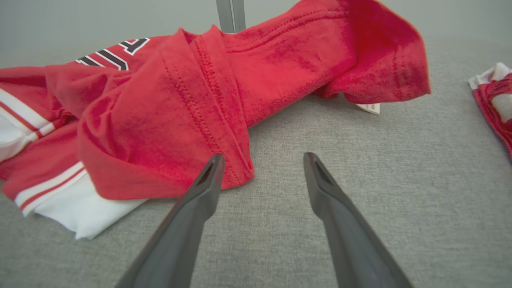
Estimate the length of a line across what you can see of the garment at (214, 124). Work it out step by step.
Actual size ≈ 10.5 cm
Opposite edges: (194, 34), (229, 187)
Size in pixels = sqrt((229 - 194)^2 + (187 - 34)^2) = 157 px
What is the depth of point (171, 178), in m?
0.117
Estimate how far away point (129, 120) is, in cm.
10.7
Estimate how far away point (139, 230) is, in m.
0.119
